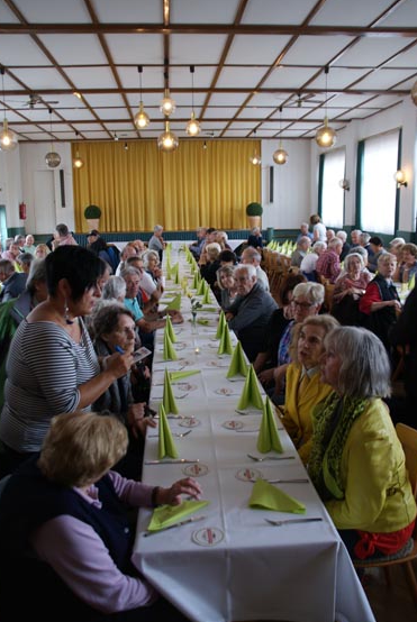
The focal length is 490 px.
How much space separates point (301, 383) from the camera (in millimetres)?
2347

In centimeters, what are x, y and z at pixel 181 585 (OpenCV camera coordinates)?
(-8, 77, 136)

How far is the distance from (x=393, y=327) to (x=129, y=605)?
2570 mm

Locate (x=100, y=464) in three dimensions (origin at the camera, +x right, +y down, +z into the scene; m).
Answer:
(-0.29, 0.42, 1.32)

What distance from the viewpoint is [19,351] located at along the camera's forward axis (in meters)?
1.77

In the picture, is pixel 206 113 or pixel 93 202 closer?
pixel 206 113

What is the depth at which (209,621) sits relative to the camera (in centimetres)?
137

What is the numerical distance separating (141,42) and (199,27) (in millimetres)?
929

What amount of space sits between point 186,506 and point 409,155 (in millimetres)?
9071

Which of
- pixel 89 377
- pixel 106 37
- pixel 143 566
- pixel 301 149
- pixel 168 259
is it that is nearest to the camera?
pixel 143 566

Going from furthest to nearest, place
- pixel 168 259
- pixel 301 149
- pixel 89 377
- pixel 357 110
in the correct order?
pixel 301 149
pixel 357 110
pixel 168 259
pixel 89 377

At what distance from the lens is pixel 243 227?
15.4m

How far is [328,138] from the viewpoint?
678cm

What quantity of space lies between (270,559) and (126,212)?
14.7 m

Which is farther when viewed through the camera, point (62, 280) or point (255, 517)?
point (62, 280)

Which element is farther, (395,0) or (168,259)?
(168,259)

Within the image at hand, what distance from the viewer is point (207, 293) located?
535 cm

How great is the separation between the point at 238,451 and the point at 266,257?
8.67 m

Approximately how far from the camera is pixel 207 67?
714cm

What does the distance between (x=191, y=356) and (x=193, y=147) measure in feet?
42.2

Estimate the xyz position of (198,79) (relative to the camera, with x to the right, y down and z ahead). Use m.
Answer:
(-0.16, -3.69, 7.78)

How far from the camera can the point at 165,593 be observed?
134 centimetres

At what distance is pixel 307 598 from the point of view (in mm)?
1428
